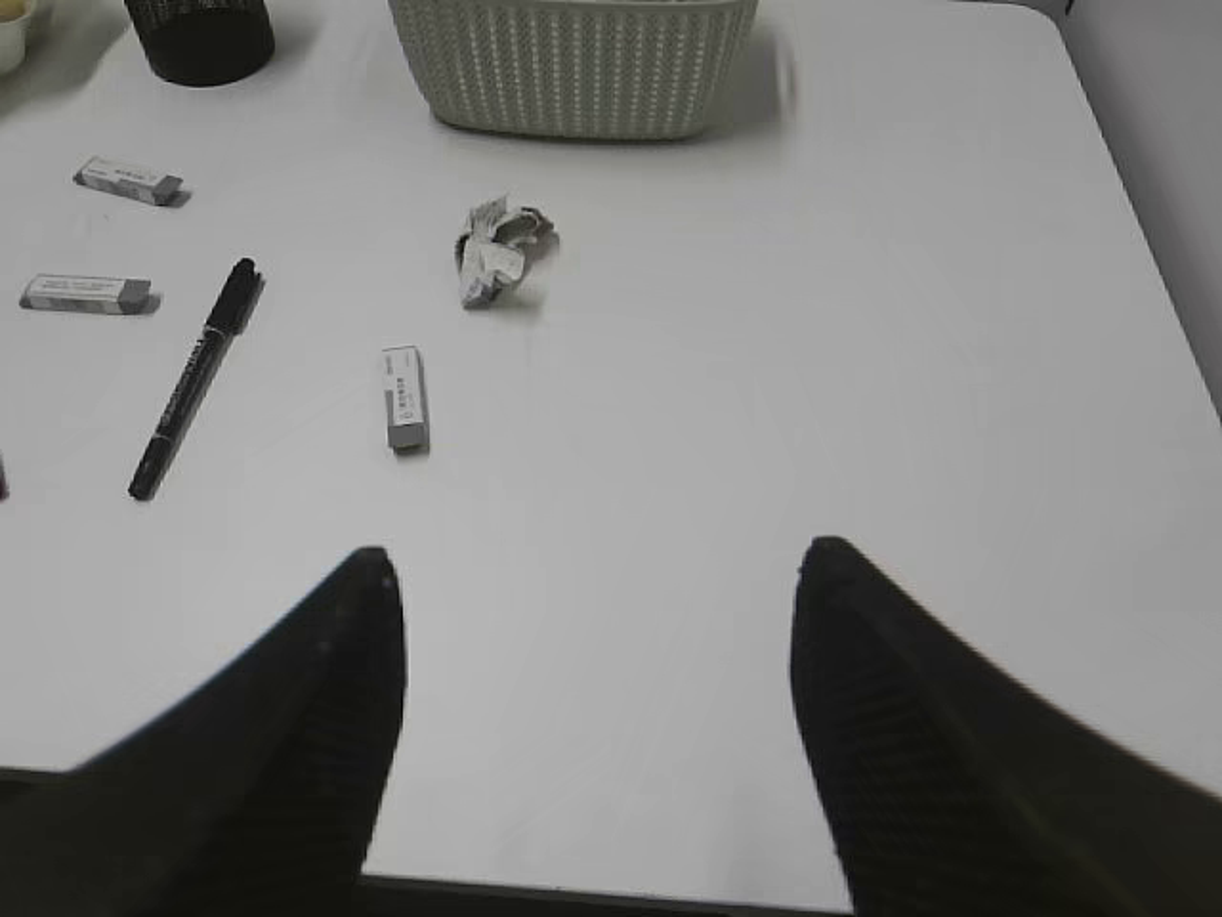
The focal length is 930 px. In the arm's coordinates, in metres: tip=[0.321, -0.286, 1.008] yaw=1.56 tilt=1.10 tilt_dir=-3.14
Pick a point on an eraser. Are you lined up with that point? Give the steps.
Eraser: at (403, 400)
Spot straight below the gripper: below the picture
Gap right in the picture: about -0.089 m
Gap up in the picture: about 0.212 m
Picture right, in the arm's axes = (cos(yaw), sin(yaw)) = (cos(1.56), sin(1.56)) = (0.011, 1.000)
Picture up, in the arm's axes = (-sin(yaw), cos(yaw)) = (-1.000, 0.011)
Move = gap right * picture right + gap up * picture up = -0.089 * (0.011, 1.000) + 0.212 * (-1.000, 0.011) = (-0.213, -0.087) m
Target = tip + move = (0.321, -0.286) + (-0.213, -0.087) = (0.108, -0.373) m
Distance to move = sqrt((-0.213)^2 + (-0.087)^2) = 0.230 m
Lined up (within 0.02 m)? 0.230 >= 0.02, so no
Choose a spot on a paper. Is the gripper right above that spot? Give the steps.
Paper: at (501, 245)
Spot straight below the gripper: below the picture
Gap right in the picture: about -0.050 m
Gap up in the picture: about 0.299 m
Picture right, in the arm's axes = (cos(yaw), sin(yaw)) = (cos(1.56), sin(1.56)) = (0.011, 1.000)
Picture up, in the arm's axes = (-sin(yaw), cos(yaw)) = (-1.000, 0.011)
Move = gap right * picture right + gap up * picture up = -0.050 * (0.011, 1.000) + 0.299 * (-1.000, 0.011) = (-0.300, -0.047) m
Target = tip + move = (0.321, -0.286) + (-0.300, -0.047) = (0.021, -0.333) m
Distance to move = sqrt((-0.300)^2 + (-0.047)^2) = 0.304 m
Lined up (within 0.02 m)? 0.304 >= 0.02, so no
